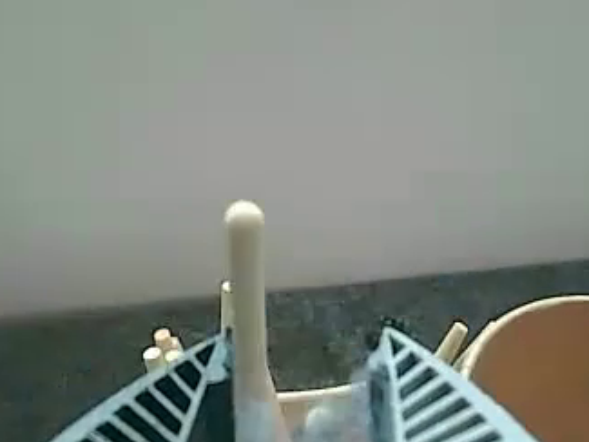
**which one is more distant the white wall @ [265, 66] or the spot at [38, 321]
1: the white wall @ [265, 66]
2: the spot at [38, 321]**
2

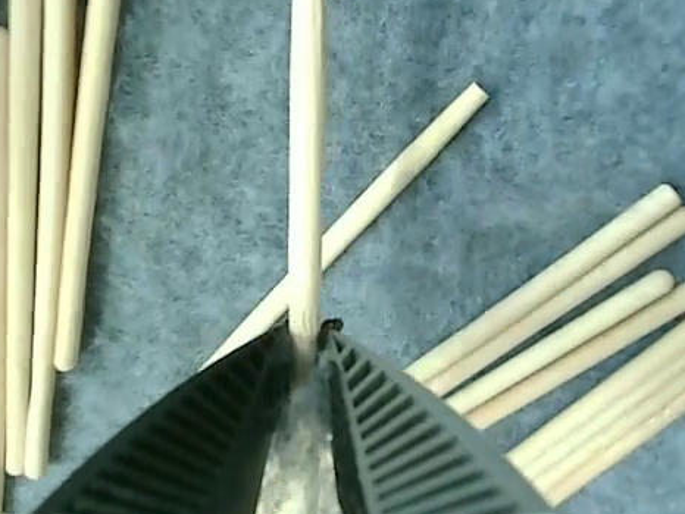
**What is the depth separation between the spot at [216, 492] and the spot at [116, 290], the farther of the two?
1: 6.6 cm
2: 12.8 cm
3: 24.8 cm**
1

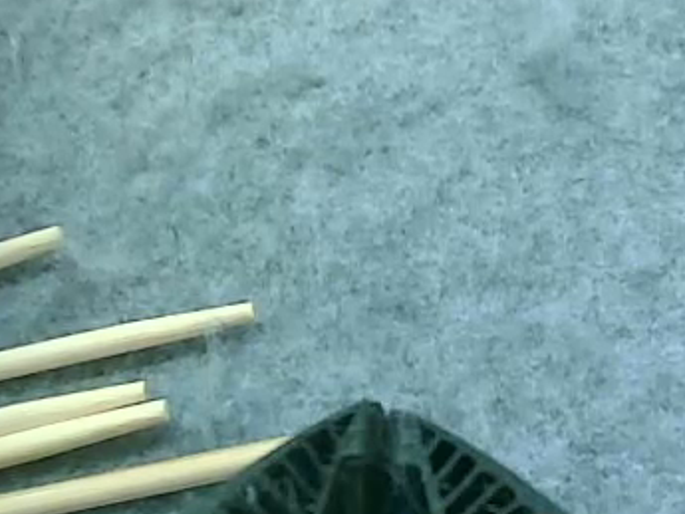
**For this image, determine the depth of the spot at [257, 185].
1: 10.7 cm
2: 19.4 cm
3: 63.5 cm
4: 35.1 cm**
2

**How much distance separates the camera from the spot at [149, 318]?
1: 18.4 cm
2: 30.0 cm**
1

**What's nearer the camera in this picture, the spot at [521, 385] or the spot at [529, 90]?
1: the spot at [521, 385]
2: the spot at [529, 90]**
1

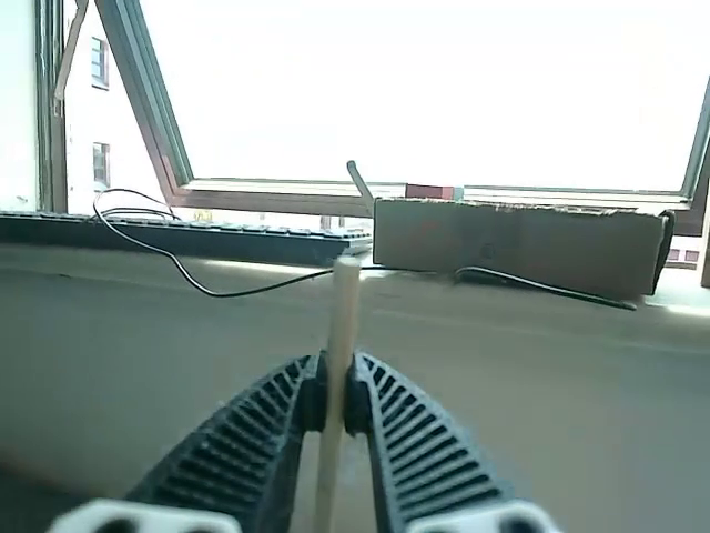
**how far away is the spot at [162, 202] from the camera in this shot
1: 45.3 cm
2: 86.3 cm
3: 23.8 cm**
2

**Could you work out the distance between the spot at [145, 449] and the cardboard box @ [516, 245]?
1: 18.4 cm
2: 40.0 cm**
2

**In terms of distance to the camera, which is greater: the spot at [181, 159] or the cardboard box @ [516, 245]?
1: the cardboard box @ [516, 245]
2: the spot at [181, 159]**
2

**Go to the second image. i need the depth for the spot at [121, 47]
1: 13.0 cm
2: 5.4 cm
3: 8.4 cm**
1

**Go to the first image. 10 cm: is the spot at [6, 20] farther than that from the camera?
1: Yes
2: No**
1

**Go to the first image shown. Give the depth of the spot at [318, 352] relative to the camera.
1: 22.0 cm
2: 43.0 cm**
2

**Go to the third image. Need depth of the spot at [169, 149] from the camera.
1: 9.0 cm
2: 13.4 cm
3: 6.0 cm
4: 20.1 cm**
4

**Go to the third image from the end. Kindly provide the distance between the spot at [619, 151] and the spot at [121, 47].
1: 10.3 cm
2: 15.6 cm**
1

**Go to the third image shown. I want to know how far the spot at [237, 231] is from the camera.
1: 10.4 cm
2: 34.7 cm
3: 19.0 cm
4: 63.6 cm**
3

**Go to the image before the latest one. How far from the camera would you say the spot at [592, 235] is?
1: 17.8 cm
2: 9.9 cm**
1

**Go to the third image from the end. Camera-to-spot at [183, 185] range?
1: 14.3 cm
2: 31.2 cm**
1

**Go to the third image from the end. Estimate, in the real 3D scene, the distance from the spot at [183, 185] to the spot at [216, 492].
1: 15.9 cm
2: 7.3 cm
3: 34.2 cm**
2

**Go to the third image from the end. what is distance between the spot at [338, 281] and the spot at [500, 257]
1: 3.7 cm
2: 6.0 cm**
1

